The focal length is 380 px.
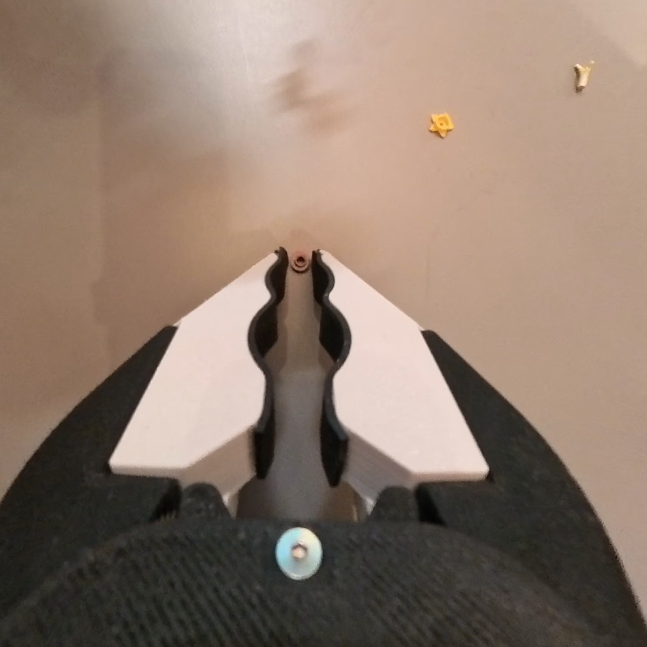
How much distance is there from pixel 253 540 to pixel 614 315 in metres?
0.183

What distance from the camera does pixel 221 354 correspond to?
86 mm

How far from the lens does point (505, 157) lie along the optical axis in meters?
0.168

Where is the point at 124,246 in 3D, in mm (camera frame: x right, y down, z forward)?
(-81, -32, 147)

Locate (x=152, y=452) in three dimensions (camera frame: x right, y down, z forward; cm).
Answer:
(-3.0, 2.2, 6.7)

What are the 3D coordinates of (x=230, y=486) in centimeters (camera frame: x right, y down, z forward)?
(-1.8, 3.0, 7.4)

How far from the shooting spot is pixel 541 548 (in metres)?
0.059

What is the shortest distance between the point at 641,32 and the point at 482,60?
0.079 metres

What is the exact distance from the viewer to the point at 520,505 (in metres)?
0.064

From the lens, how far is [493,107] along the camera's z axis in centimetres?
16.7

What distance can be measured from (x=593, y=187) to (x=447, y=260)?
0.249 feet

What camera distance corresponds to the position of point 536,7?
16.9cm

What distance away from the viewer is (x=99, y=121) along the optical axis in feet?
0.473

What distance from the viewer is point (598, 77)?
6.82 inches

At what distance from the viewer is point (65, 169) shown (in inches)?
5.62
